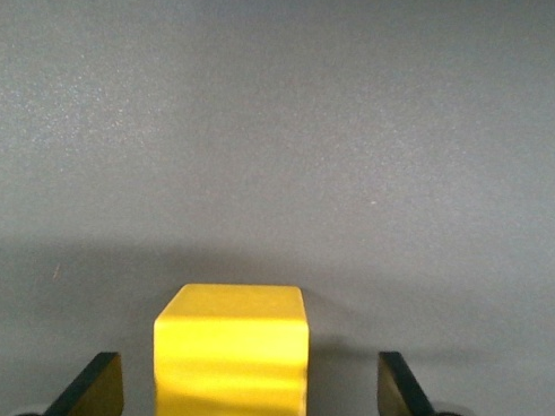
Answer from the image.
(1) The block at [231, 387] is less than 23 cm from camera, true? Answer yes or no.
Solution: Yes
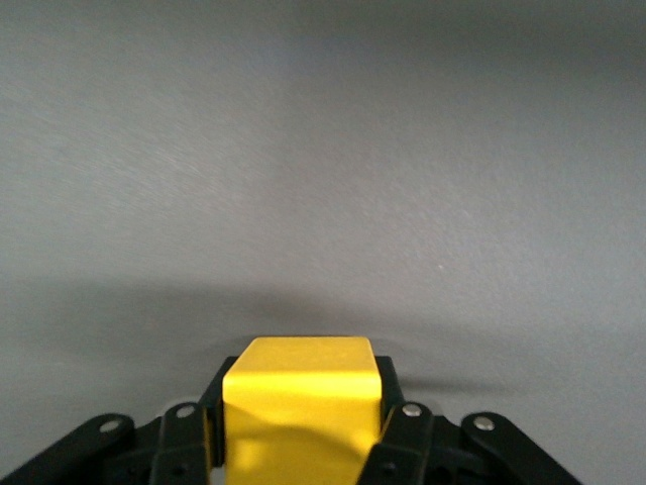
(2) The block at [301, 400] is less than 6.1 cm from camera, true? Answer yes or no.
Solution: No
